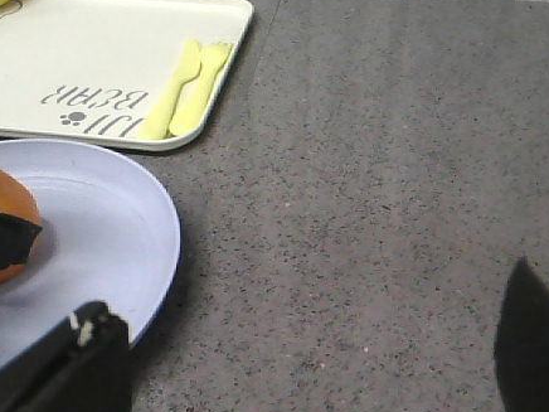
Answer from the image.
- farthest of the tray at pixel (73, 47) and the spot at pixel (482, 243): The tray at pixel (73, 47)
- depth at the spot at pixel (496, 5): 65.1 cm
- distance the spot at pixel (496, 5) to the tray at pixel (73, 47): 43.8 cm
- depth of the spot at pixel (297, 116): 50.2 cm
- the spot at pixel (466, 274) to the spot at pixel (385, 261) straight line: 4.8 cm
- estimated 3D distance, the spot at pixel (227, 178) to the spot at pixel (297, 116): 9.3 cm
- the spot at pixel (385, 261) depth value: 38.3 cm
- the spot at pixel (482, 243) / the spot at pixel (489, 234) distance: 1.0 cm
